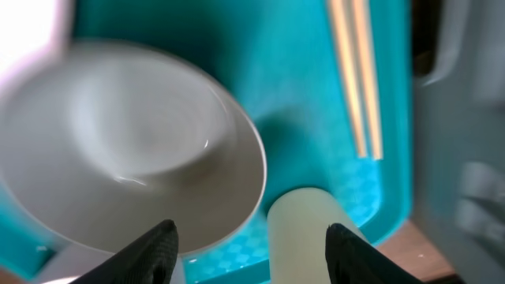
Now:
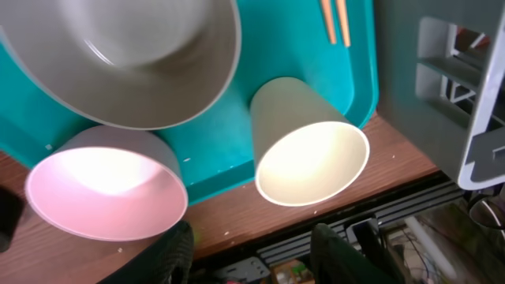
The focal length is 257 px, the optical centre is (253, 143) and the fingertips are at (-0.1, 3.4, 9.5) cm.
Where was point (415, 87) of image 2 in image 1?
[457, 217]
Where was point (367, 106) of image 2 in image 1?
[396, 215]
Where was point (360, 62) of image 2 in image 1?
[391, 174]
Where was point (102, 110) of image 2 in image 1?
[102, 234]
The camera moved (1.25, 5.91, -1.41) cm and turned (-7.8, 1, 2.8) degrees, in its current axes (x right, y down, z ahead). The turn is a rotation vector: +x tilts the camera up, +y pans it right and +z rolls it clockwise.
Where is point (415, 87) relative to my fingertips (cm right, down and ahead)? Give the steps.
Same point in image 1: (457, 217)
Lens distortion: small
Without the rotation = (457, 217) rotated by (7.8, -1, -2.8) degrees = (447, 170)
Shift in y = 170 − 87 = 83 px
Pixels from centre = 170 − 143 = 27 px
Depth = (focal length × move down − pixels from centre × move ahead) / shift = (257 × 5.91 − 27 × (-1.41)) / 83 = (1518.87 − (-38.07)) / 83 = 1556.94 / 83 = 18.8 cm
Right of the camera = (x − centre x) × depth / focal length = (415 − 253) × 18.8 / 257 = 11.9 cm
Down from the camera = (y − centre y) × depth / focal length = (87 − 143) × 18.8 / 257 = -4.1 cm
Offset = (right, down, depth) − fingertips = (11.9, -4.1, 18.8) − (-0.1, 3.4, 9.5) = (12.0, -7.5, 9.3) cm
Between the fingers? no
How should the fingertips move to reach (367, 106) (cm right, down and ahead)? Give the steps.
Same point in image 1: (396, 215)
Lens distortion: small
Without the rotation = (396, 215) rotated by (7.8, -1, -2.8) degrees = (389, 171)
Shift in y = 171 − 106 = 65 px
Pixels from centre = 171 − 143 = 28 px
Depth = (focal length × move down − pixels from centre × move ahead) / shift = (257 × 5.91 − 28 × (-1.41)) / 65 = (1518.87 − (-39.48)) / 65 = 1558.35 / 65 = 24.0 cm
Right of the camera = (x − centre x) × depth / focal length = (367 − 253) × 24.0 / 257 = 10.6 cm
Down from the camera = (y − centre y) × depth / focal length = (106 − 143) × 24.0 / 257 = -3.5 cm
Offset = (right, down, depth) − fingertips = (10.6, -3.5, 24.0) − (-0.1, 3.4, 9.5) = (10.7, -6.9, 14.5) cm
Between the fingers? no
